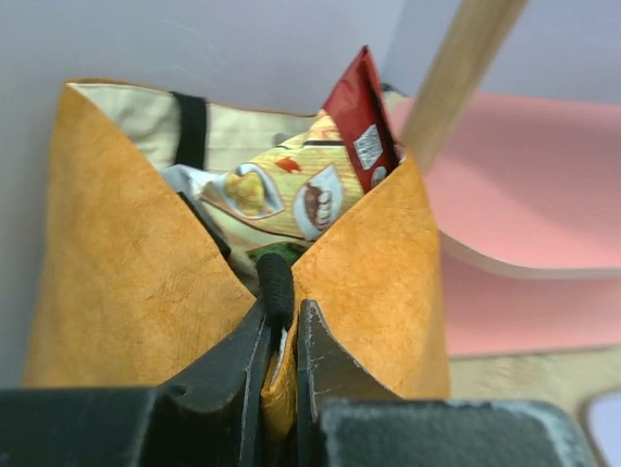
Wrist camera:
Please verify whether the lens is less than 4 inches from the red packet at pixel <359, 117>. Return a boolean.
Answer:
False
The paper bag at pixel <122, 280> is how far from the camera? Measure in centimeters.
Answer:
It's roughly 17.1 centimeters from the lens.
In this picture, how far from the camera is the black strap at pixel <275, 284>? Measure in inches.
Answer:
Estimated at 4.9 inches.
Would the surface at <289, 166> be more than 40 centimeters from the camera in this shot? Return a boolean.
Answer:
False
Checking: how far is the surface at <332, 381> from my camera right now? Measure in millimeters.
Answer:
The camera is 81 millimeters from the surface at <332, 381>.
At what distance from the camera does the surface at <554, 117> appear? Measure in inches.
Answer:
That's 14.4 inches.
